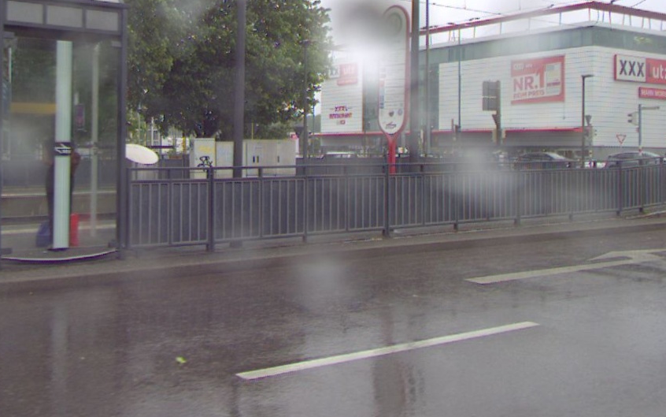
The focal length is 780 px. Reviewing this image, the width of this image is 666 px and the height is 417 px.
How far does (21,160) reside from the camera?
1982 centimetres

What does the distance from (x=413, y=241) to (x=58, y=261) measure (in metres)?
4.64

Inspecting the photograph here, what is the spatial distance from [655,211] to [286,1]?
33632 millimetres

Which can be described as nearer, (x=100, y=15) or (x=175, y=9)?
(x=100, y=15)

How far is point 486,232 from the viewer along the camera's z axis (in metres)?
11.4

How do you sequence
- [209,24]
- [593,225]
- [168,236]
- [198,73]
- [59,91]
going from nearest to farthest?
[59,91] → [168,236] → [593,225] → [209,24] → [198,73]

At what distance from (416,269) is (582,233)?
2.63 m

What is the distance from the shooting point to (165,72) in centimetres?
4186

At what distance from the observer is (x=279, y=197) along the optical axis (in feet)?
31.6

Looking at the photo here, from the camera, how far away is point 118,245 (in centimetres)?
841

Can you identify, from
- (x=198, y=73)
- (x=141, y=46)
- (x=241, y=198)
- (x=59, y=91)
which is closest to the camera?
(x=59, y=91)

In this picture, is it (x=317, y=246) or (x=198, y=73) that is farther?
(x=198, y=73)

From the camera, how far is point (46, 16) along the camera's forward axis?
7467 millimetres

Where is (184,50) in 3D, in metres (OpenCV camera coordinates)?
(-8.12, -8.28, 41.54)

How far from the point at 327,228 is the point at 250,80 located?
34658mm

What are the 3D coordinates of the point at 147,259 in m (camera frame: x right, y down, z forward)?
(-1.94, 0.52, 7.98)

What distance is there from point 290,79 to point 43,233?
120 feet

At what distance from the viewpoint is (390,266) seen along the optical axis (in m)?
10.9

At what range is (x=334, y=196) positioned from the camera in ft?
33.7

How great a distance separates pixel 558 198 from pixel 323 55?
35920 millimetres

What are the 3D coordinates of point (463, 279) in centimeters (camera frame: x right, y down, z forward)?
(185, 97, 1199)

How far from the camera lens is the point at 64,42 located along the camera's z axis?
765 centimetres
